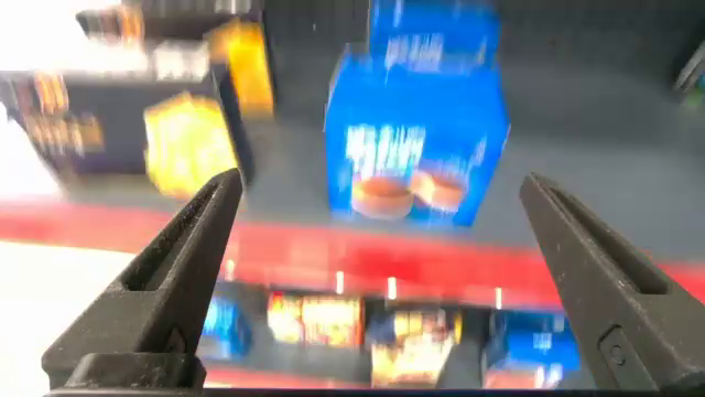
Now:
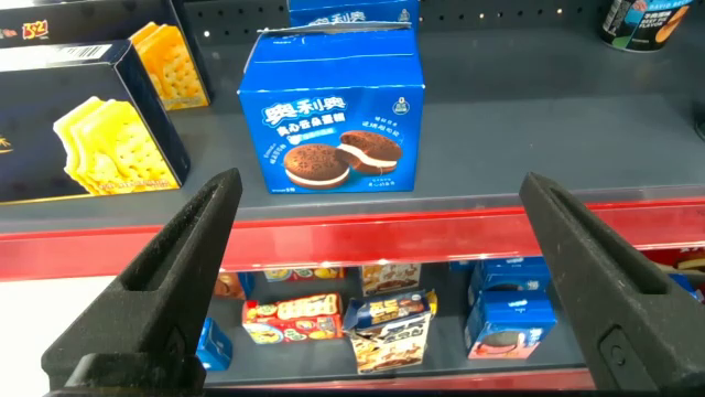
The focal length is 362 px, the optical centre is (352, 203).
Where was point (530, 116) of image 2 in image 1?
[592, 164]
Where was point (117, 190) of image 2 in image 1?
[186, 183]
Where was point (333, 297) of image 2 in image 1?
[357, 304]
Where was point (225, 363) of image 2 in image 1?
[244, 351]
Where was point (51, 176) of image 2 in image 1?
[131, 164]
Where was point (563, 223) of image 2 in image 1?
on the gripper
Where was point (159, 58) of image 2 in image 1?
[237, 61]
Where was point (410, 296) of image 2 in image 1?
[435, 315]
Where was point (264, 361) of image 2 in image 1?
[281, 355]
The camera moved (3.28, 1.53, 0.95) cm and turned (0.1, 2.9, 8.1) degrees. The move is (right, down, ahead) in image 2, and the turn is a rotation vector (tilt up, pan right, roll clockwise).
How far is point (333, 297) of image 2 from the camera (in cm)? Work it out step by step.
Same point in image 1: (357, 304)
Lens distortion: small
Corrected for the turn = (357, 304) rotated by (-0.1, -2.9, -8.1) degrees = (353, 304)
Shift in x = 353 - 333 = 20 px
Pixels from centre = 353 - 352 = 1 px
Depth = (focal length * move right - pixels from centre * move ahead) / shift = (362 * 3.28 - 1 * 0.95) / 20 = (1187.36 - 0.95) / 20 = 1186.41 / 20 = 59.3 cm
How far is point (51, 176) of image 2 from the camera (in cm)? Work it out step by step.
Same point in image 1: (131, 164)
Lens distortion: small
Corrected for the turn = (131, 164) rotated by (-0.1, -2.9, -8.1) degrees = (102, 197)
Shift in x = 102 - 51 = 51 px
Pixels from centre = 102 - 352 = -250 px
Depth = (focal length * move right - pixels from centre * move ahead) / shift = (362 * 3.28 - (-250) * 0.95) / 51 = (1187.36 - (-237.5)) / 51 = 1424.86 / 51 = 27.9 cm
